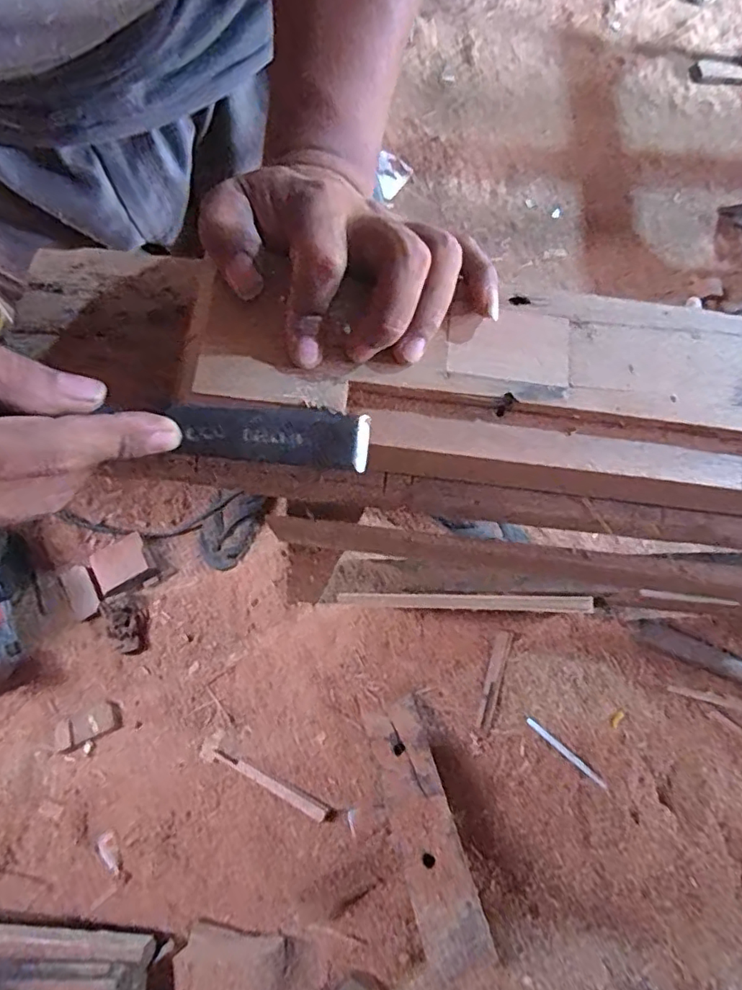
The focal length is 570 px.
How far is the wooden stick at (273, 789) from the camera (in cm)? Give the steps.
Edge pixels: (211, 751), (331, 819)
Physical span ≈ 19.9 cm
Span in pixels = sqrt((331 - 211)^2 + (819 - 751)^2) = 138 px
Depth = focal length * physical span / span in pixels = 570 * 19.9 / 138 = 82.2 cm
